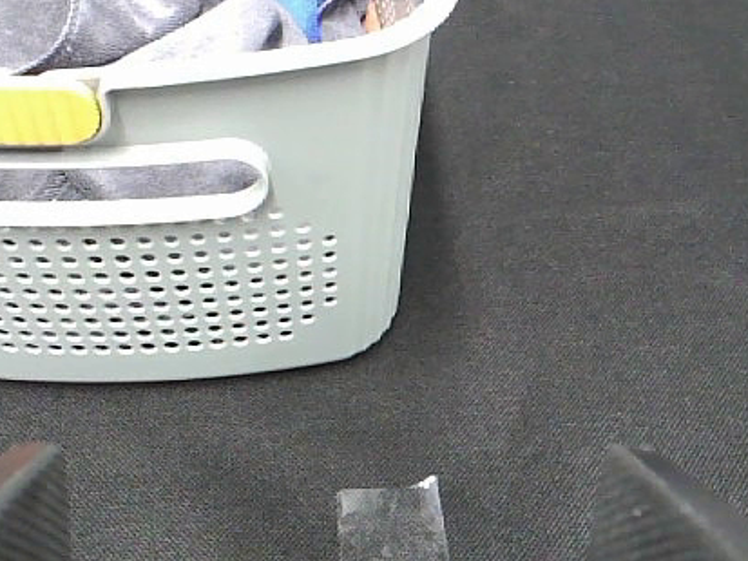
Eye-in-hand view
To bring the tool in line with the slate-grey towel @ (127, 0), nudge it left.
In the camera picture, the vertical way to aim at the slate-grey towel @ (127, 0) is up.
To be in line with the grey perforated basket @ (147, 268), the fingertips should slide 3 inches to the left.
